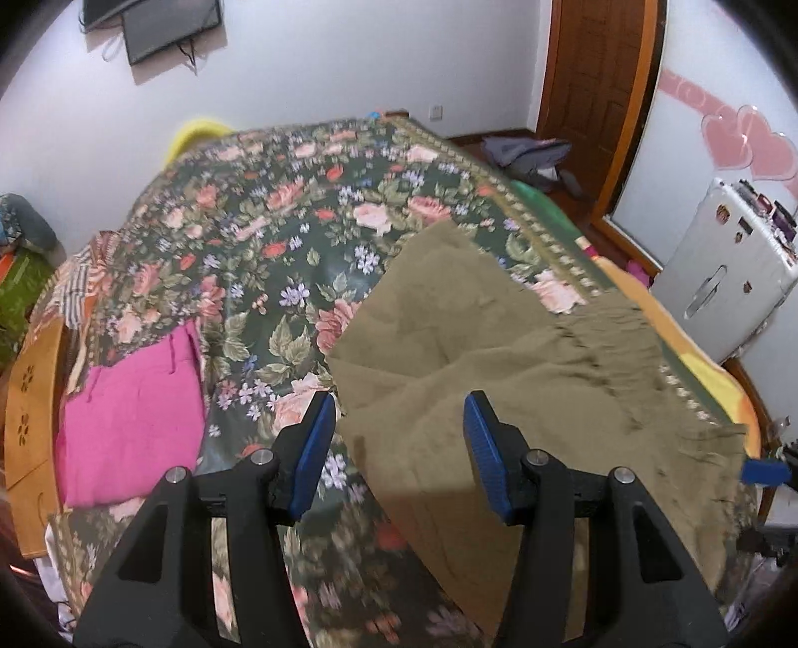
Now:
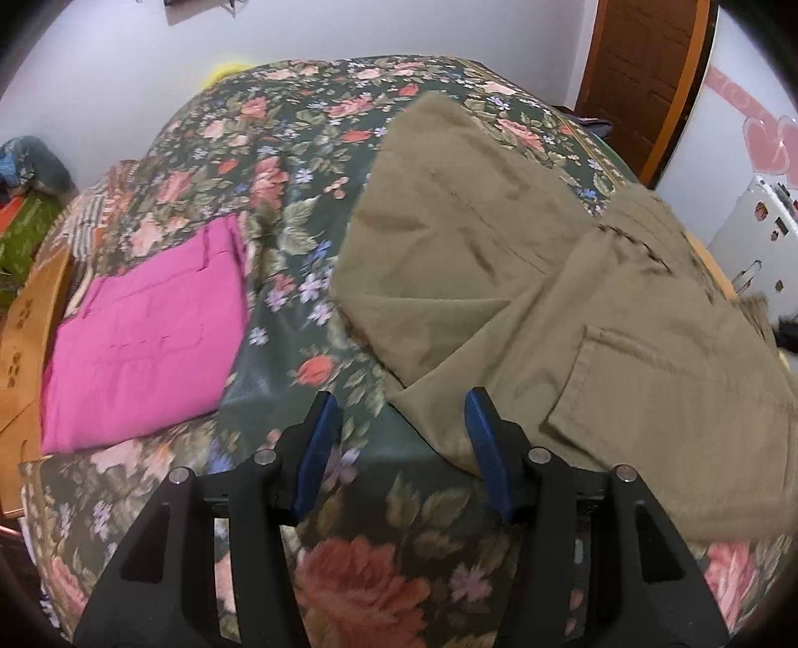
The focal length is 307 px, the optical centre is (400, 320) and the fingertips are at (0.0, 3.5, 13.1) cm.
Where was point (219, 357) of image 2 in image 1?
[191, 444]
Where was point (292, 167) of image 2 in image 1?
[228, 282]
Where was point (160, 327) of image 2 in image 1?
[149, 416]
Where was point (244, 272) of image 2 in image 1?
[200, 378]
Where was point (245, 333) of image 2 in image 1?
[205, 428]
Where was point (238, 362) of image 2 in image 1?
[203, 448]
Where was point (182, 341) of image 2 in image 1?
[165, 429]
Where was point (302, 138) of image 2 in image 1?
[235, 251]
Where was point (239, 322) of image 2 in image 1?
[201, 418]
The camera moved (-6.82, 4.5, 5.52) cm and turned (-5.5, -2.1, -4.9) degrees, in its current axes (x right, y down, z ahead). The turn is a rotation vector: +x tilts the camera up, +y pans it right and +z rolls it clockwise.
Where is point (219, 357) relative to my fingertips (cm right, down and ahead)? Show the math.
Same point in image 1: (191, 444)
Lens distortion: too large to triangulate
Estimated depth ~ 15.2 cm
Right of the camera ~ -10.3 cm
Down from the camera ~ 2.1 cm
From the fingertips = (right, down, depth) - fingertips = (-10.3, 2.1, 15.2) - (0.0, 3.5, 13.1) = (-10.3, -1.4, 2.1) cm
Between the fingers? no
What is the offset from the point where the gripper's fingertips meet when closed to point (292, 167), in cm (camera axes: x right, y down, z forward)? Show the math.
Same point in image 1: (228, 282)
Lens distortion: too large to triangulate
Estimated depth ~ 20.9 cm
Right of the camera ~ -8.5 cm
Down from the camera ~ -12.0 cm
From the fingertips = (right, down, depth) - fingertips = (-8.5, -12.0, 20.9) - (0.0, 3.5, 13.1) = (-8.5, -15.5, 7.8) cm
Between the fingers? no
